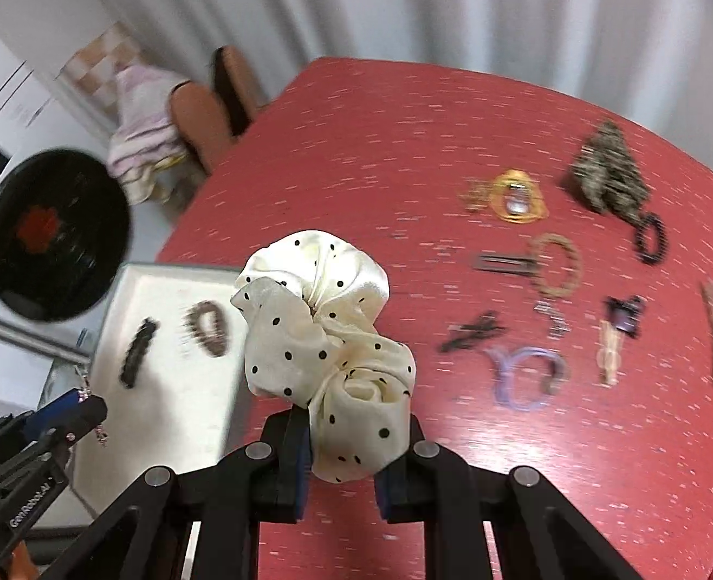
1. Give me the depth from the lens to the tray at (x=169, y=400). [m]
0.279 m
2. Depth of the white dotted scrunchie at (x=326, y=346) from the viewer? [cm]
9.8 cm
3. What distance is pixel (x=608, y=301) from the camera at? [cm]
23.3 cm
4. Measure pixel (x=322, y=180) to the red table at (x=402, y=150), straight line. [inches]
3.7 in
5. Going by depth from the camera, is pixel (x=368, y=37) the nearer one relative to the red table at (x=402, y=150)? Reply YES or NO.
NO
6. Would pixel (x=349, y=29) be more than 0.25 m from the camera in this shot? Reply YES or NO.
YES
